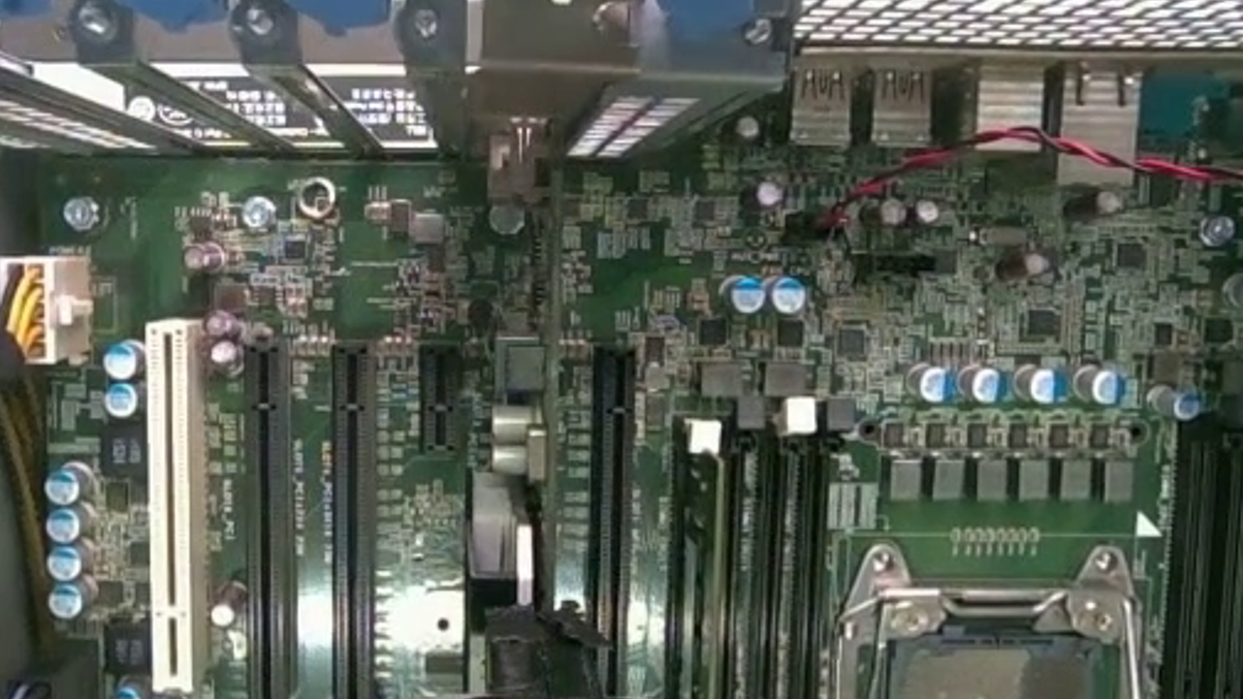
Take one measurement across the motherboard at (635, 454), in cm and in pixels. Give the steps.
Actual span ≈ 28.0 cm
Opposite edges: (49, 420), (1207, 489)
Apparent span = √((1207 − 49)² + (489 − 420)²) = 1160 px
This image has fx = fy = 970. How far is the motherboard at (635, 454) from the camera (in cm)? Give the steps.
Distance = focal length × actual span / apparent span = 970 × 28.0 / 1160 = 23.4 cm
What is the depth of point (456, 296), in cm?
23.0
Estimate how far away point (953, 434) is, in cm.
23.4
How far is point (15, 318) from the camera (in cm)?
19.8
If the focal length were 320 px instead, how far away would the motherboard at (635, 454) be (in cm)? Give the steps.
Distance = focal length × actual span / apparent span = 320 × 28.0 / 1160 = 7.7 cm
